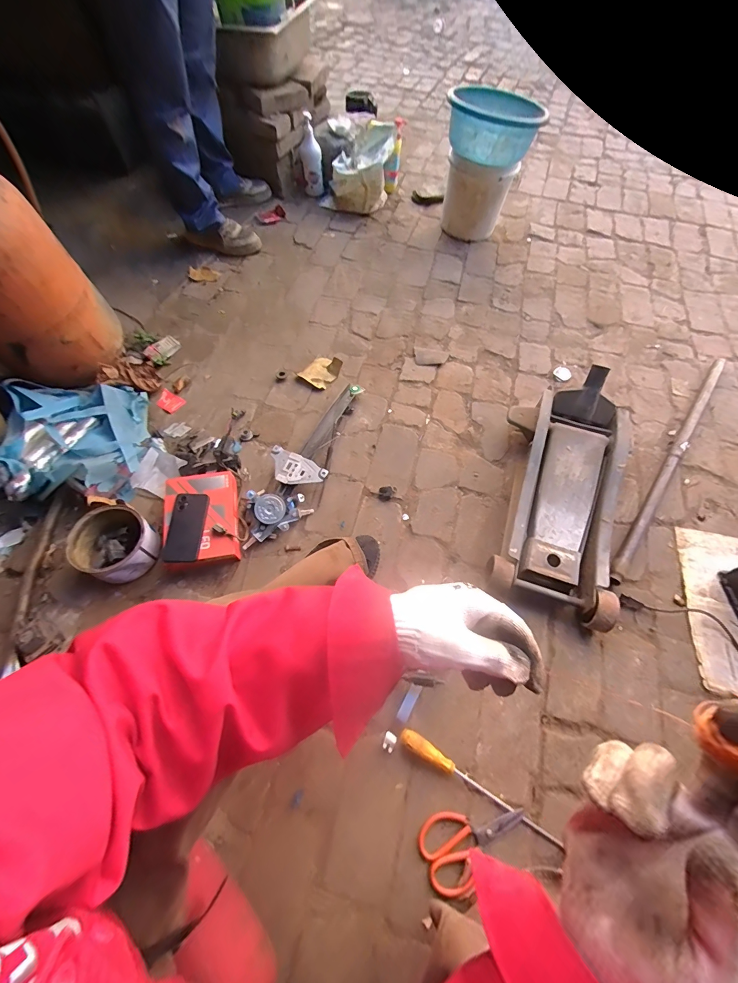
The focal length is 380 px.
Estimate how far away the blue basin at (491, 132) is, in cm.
130.7
